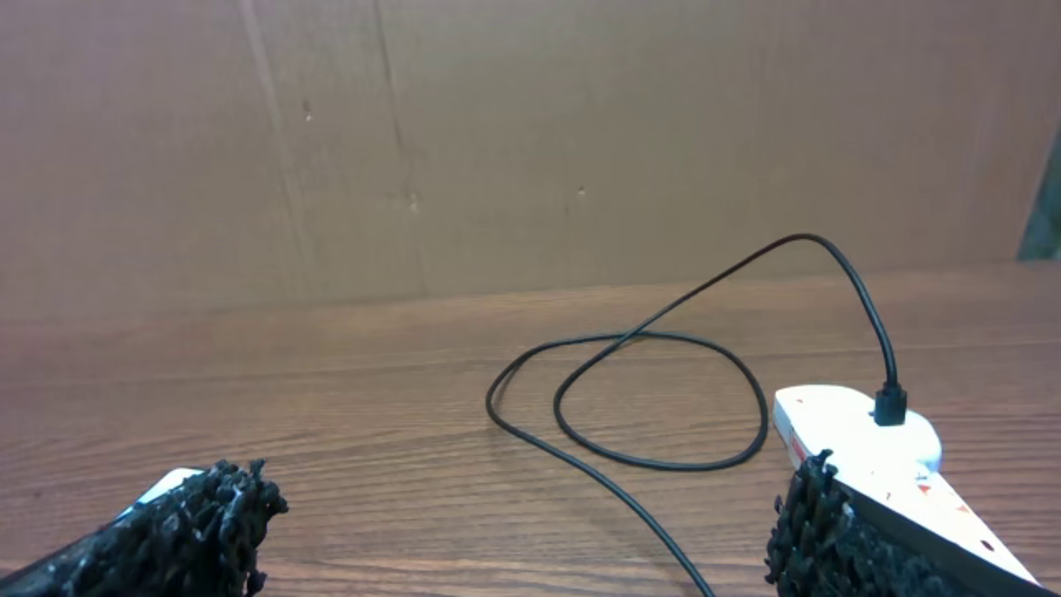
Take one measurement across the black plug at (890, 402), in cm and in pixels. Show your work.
Real size ≈ 2.3 cm
Opposite edges: (890, 383), (890, 425)
Size in pixels = 425 - 383 = 42 px
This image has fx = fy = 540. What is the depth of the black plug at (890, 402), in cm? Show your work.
Distance from the camera = focal length · real size / size in pixels = 540 · 2.3 / 42 = 29.6 cm
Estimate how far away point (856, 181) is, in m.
0.548
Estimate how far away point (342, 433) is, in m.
0.423
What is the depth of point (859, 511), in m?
0.076
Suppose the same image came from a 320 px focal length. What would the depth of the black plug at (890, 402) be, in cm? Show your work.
Distance from the camera = focal length · real size / size in pixels = 320 · 2.3 / 42 = 17.5 cm
